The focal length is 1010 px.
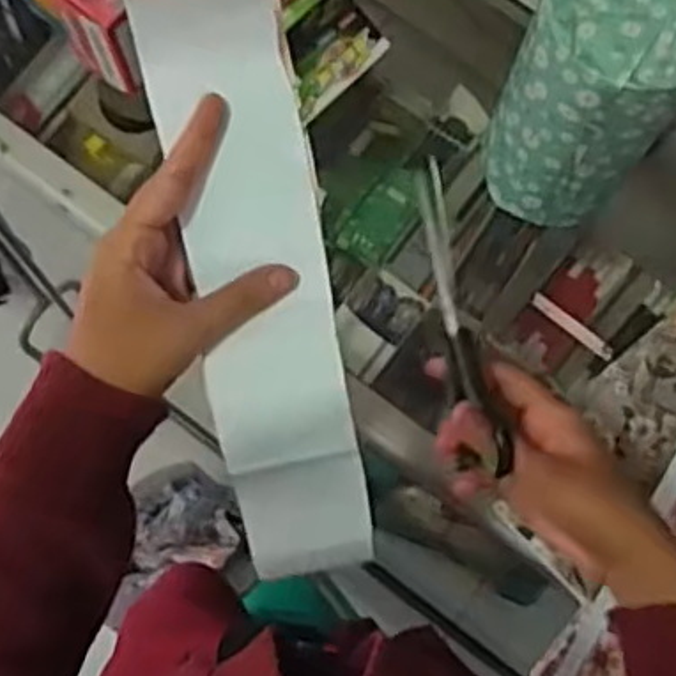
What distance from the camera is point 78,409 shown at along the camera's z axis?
418 millimetres

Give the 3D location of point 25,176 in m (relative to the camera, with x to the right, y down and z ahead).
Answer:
(-0.233, -0.121, 0.755)

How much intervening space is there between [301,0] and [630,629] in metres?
0.510

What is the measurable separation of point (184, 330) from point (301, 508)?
0.099m

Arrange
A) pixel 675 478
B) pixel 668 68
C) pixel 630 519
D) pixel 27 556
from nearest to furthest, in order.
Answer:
pixel 27 556, pixel 630 519, pixel 668 68, pixel 675 478

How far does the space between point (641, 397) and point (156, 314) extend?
40.6 cm

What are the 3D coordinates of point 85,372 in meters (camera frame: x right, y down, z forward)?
(-0.104, 0.014, 0.419)

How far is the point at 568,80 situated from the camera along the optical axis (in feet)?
1.912

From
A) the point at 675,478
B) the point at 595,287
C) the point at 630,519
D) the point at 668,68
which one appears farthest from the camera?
the point at 595,287

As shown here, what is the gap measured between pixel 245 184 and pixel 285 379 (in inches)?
3.40

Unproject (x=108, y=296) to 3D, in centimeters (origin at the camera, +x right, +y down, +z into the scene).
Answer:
(-9.6, -1.7, 42.2)

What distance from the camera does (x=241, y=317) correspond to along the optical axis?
43.4cm

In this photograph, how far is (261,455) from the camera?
441 mm

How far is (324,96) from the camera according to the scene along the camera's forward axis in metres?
0.784

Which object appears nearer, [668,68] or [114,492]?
[114,492]

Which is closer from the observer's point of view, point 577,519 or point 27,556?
point 27,556

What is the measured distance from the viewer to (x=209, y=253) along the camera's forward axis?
1.442ft

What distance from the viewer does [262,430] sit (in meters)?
0.437

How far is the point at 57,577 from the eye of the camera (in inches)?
16.62

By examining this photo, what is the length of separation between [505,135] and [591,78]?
0.125 metres

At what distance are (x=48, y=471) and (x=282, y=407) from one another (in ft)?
0.329

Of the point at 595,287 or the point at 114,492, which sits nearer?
the point at 114,492

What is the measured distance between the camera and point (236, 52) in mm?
429
